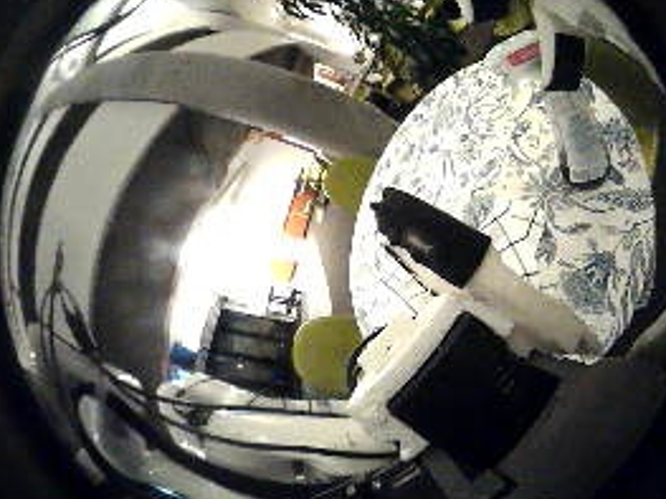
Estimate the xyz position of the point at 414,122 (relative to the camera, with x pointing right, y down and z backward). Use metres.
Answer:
(0.298, -0.477, -0.597)

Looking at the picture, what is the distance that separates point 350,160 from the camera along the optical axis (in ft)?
4.584

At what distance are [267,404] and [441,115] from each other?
93.7 centimetres

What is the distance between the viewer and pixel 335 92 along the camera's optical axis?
4.571 feet

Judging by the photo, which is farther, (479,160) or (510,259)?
(479,160)

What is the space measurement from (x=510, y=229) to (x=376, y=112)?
1.781 m

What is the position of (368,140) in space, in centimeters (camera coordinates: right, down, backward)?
(31.1, -99.4, -158.0)

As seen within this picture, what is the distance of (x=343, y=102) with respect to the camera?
1413mm

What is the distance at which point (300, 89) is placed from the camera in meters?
1.304

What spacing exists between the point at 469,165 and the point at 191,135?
2388 mm

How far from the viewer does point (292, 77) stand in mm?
1266

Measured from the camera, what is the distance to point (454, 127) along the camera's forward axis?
0.400m

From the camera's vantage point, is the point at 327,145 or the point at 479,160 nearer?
the point at 479,160

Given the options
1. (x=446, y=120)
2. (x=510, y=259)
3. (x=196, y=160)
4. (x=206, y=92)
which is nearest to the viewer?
(x=510, y=259)

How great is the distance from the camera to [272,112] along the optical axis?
1.392 meters

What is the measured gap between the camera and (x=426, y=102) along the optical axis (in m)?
0.537

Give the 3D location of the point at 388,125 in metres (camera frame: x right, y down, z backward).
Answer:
(0.506, -1.165, -1.549)

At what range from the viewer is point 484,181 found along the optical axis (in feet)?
0.993

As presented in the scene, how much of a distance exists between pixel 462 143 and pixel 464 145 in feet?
0.049

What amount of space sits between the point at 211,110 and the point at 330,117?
1.103 metres

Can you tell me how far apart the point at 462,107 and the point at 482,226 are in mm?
377

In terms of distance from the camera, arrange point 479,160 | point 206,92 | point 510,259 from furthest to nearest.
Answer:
point 206,92 > point 479,160 > point 510,259

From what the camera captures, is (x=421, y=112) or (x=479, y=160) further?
(x=421, y=112)
